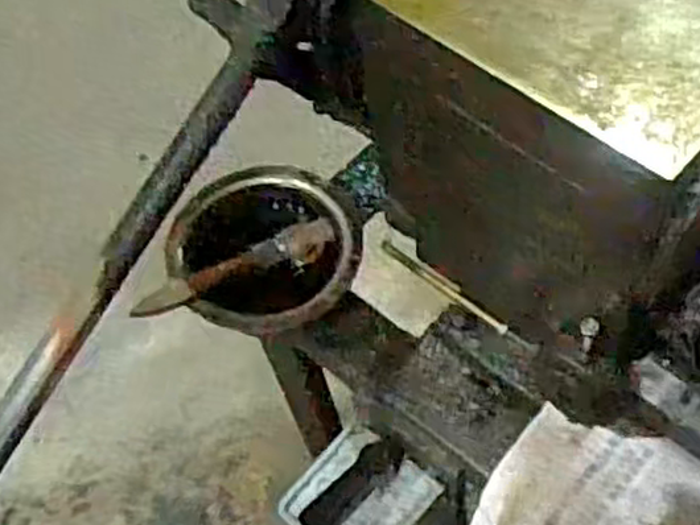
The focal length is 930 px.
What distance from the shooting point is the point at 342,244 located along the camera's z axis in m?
0.676

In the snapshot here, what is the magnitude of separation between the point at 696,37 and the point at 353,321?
351mm

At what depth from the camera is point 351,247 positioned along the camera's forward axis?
67.5 cm

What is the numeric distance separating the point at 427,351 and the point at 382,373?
40mm

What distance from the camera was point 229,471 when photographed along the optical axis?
1420 mm

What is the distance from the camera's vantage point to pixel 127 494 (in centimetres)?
140.7

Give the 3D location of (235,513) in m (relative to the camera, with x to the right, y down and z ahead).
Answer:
(-0.173, 0.384, 1.403)

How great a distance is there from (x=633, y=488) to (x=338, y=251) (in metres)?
0.266

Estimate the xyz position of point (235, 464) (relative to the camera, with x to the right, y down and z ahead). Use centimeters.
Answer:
(-17.3, 31.2, 142.1)

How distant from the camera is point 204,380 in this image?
1.436 m

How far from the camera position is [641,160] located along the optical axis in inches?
14.61

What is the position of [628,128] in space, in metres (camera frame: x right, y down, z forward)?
(0.115, -0.055, 0.380)

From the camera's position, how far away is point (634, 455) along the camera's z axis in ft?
1.888

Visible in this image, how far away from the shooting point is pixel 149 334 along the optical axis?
1.427 metres

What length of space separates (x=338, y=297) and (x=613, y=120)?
33.2cm

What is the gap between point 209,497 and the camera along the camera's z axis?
4.623ft

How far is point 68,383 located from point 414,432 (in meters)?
0.865

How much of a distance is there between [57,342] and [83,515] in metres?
1.016
